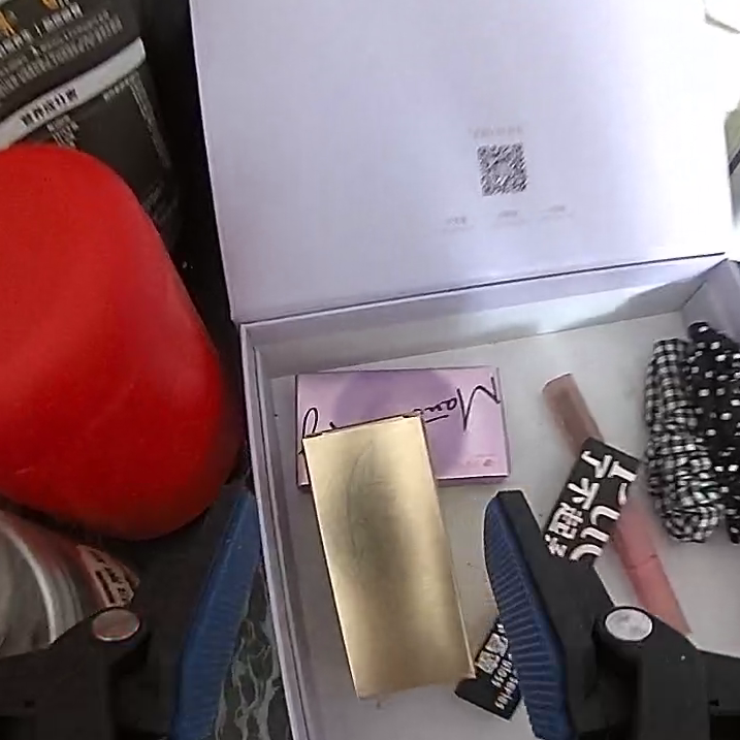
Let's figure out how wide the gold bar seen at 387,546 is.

44 millimeters

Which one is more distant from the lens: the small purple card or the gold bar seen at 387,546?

the small purple card

